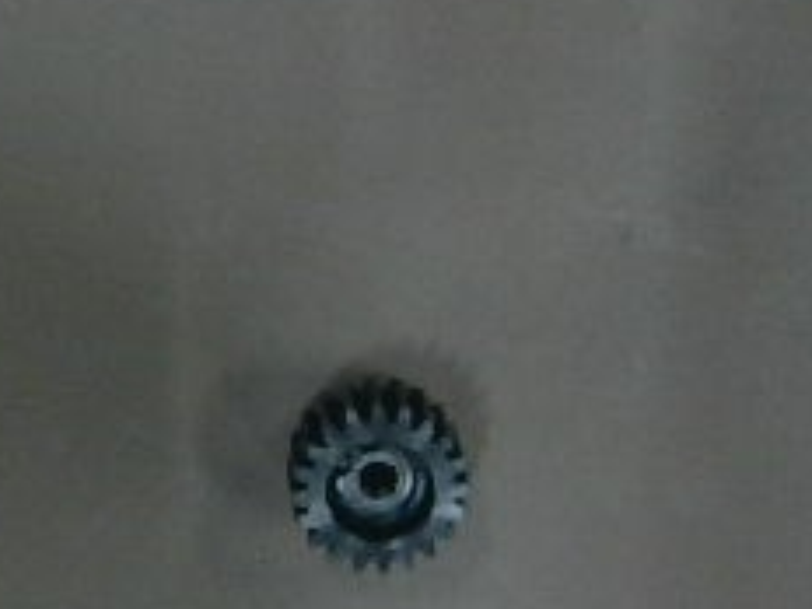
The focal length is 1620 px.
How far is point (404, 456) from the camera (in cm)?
19.8
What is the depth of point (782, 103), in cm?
19.7
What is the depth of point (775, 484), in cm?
20.8
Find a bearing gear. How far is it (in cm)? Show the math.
Pixel: (379, 470)
Endpoints: (378, 379), (378, 565)
Span in pixels = 565 - 379 = 186 px
Actual span ≈ 2.3 cm
Depth = focal length * actual span / span in pixels = 1620 * 2.3 / 186 = 20.0 cm
